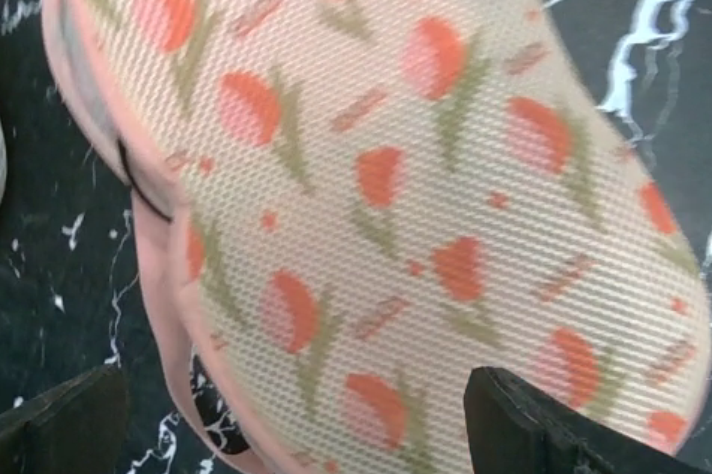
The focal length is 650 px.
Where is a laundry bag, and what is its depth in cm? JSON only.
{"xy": [410, 228], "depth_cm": 22.9}
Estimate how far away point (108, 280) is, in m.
0.300
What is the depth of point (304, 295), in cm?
23.6
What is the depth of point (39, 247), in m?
0.304
